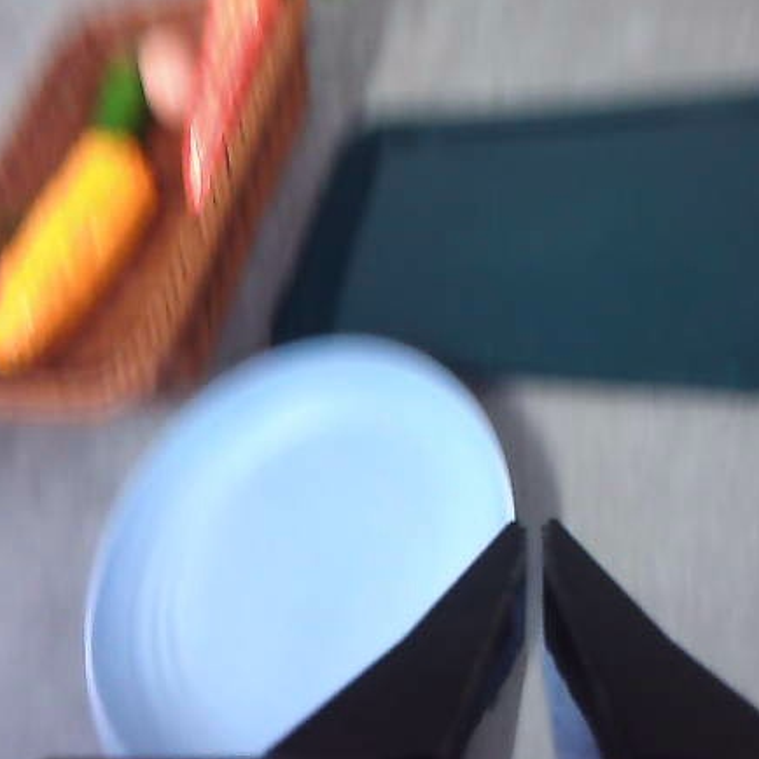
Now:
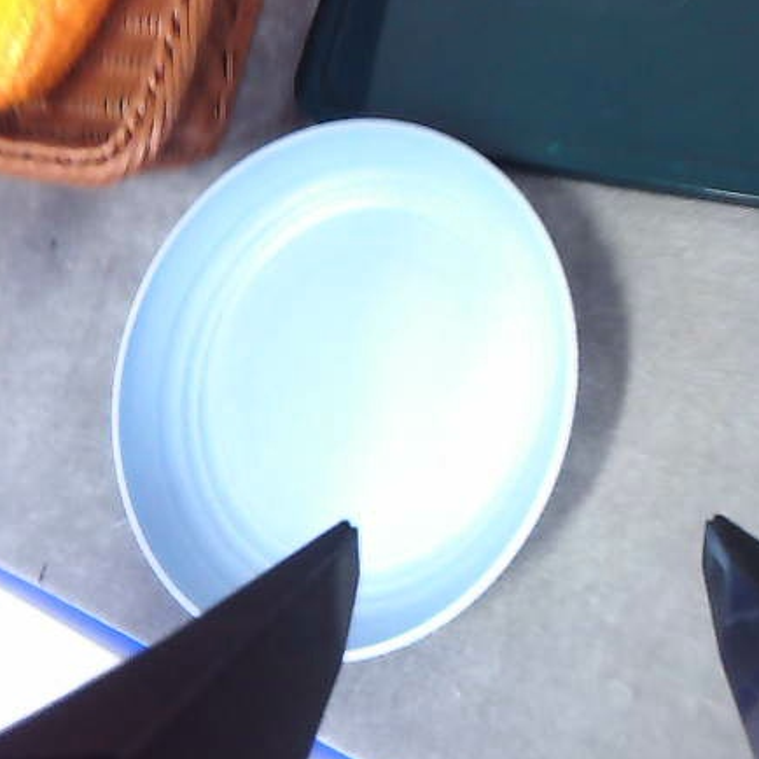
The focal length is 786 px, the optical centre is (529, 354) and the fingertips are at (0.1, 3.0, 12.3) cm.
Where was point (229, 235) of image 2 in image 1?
[206, 449]
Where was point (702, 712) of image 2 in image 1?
out of view
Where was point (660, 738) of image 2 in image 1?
out of view
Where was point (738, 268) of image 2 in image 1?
[645, 441]
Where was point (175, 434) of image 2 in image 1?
[144, 631]
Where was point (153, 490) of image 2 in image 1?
[118, 689]
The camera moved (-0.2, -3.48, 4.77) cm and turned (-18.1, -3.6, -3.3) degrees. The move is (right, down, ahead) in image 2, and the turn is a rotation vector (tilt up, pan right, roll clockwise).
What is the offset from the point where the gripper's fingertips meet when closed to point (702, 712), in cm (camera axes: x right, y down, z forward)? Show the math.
Match in image 1: out of view, so can't triangulate
Depth ≈ 24.3 cm
Right of the camera = (x - centre x) · depth / focal length = (702 - 529) · 24.3 / 786 = 5.3 cm
Down from the camera = (y - centre y) · depth / focal length = (712 - 354) · 24.3 / 786 = 11.1 cm
Offset = (right, down, depth) - fingertips = (5.3, 11.1, 24.3) - (0.1, 3.0, 12.3) = (5.2, 8.1, 12.0) cm
If I closed now, would that point be between the fingertips? no
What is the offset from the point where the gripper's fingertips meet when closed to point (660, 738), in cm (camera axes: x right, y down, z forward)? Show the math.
Match in image 1: out of view, so can't triangulate
Depth ≈ 24.6 cm
Right of the camera ≈ 4.0 cm
Down from the camera ≈ 11.9 cm
Offset = (right, down, depth) - fingertips = (4.0, 11.9, 24.6) - (0.1, 3.0, 12.3) = (3.9, 8.9, 12.3) cm
If I closed now, would that point be between the fingertips? no
